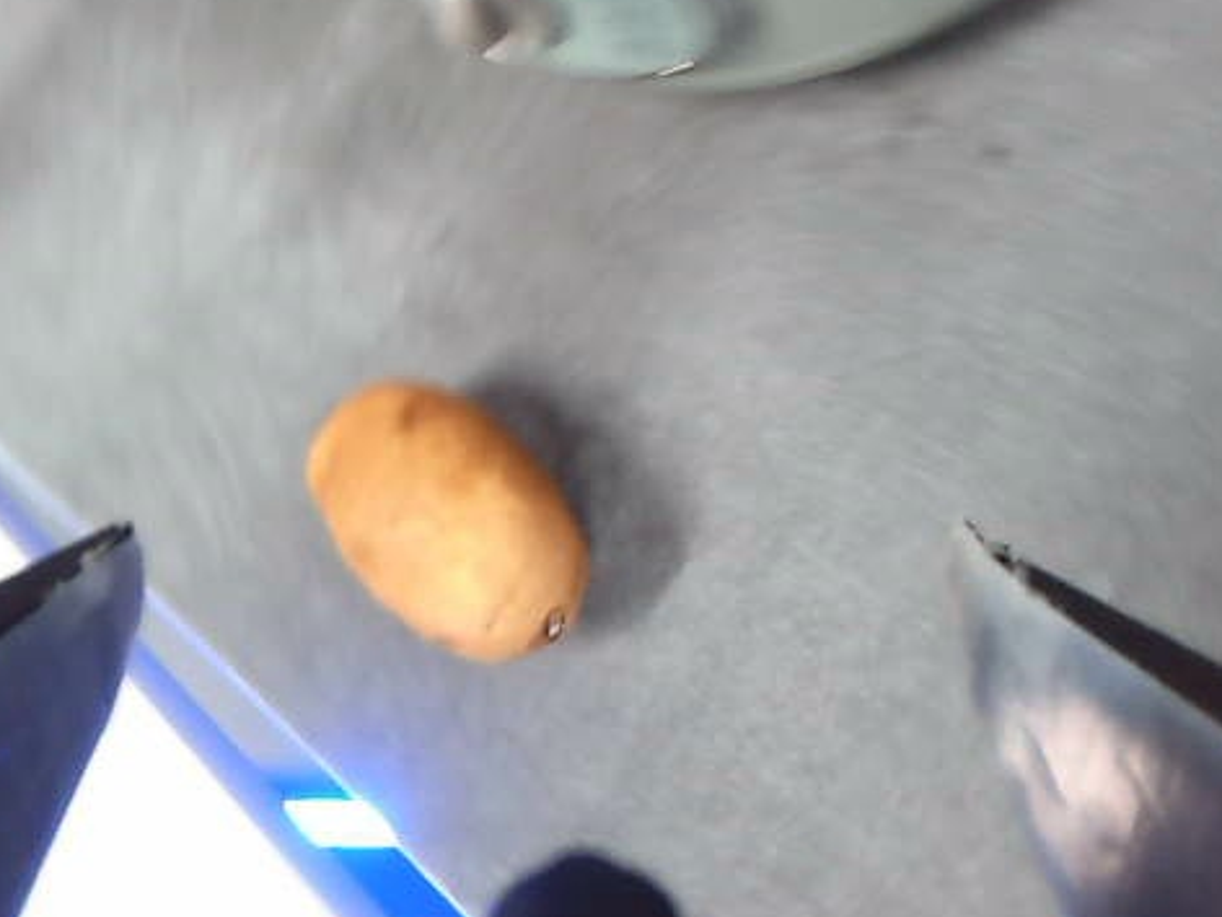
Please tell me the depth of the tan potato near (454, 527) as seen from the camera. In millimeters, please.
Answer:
309 millimeters
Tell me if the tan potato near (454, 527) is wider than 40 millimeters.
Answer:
yes
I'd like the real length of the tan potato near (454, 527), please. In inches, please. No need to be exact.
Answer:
4 inches
